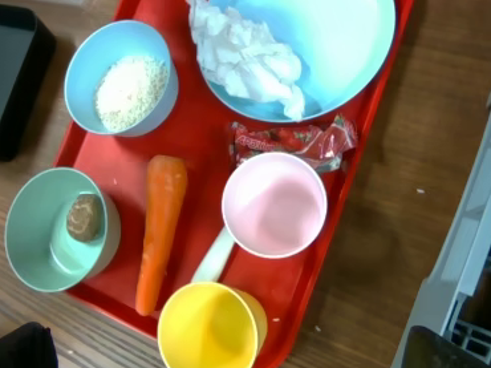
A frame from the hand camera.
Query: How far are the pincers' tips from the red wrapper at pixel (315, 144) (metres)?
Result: Approximately 0.29 metres.
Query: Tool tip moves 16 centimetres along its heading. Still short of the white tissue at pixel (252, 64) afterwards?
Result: Yes.
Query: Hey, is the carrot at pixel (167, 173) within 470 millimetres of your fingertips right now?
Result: Yes.
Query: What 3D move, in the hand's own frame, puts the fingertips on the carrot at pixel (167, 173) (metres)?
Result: It's 0.05 metres left, 0.08 metres down and 0.29 metres forward in the gripper's frame.
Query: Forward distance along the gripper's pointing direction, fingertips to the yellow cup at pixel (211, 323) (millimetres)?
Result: 221 millimetres.
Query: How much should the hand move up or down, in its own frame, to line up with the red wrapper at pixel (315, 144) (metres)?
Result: Move the gripper 0.05 metres down.
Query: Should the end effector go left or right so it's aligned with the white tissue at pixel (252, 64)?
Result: Looks like right.
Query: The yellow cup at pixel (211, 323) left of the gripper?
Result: Yes.
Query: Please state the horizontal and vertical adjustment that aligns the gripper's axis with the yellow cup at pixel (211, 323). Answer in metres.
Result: Shift 0.01 metres left and 0.19 metres down.
